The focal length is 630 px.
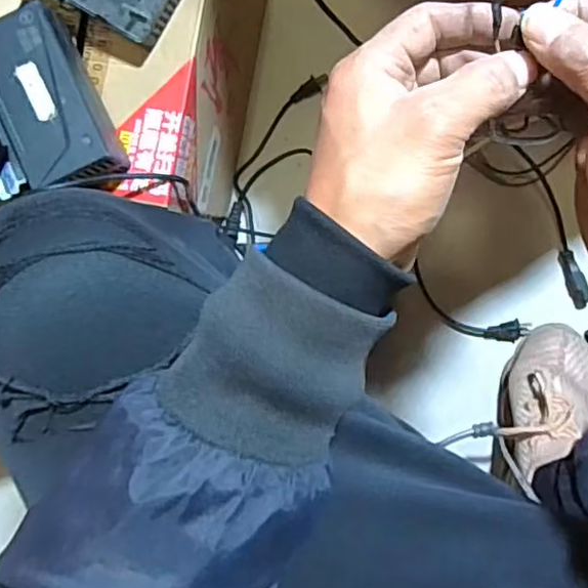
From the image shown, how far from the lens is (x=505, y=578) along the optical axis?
357mm

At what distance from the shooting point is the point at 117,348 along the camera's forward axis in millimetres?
308

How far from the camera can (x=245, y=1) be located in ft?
2.25

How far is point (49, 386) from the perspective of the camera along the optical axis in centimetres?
30.4

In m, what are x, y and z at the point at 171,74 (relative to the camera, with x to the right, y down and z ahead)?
(-0.109, -0.201, 0.545)

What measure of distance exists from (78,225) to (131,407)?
9.3 centimetres

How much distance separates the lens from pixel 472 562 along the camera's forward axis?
1.170ft

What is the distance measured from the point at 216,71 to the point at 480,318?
44.0cm

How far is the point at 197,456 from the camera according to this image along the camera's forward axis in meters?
0.26

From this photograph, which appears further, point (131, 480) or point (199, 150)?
point (199, 150)

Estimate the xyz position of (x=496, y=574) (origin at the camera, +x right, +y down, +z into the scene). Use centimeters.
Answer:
(10.7, 14.0, 35.7)

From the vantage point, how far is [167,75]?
0.55 metres

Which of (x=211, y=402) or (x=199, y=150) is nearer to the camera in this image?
(x=211, y=402)

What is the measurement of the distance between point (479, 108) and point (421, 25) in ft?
0.19

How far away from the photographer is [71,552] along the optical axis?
27.2 cm

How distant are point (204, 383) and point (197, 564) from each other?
0.208 feet

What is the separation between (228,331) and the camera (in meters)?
0.26

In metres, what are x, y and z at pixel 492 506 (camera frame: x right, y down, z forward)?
(0.111, 0.111, 0.368)

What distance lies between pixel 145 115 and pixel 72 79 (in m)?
0.07

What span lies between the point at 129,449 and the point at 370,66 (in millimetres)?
183
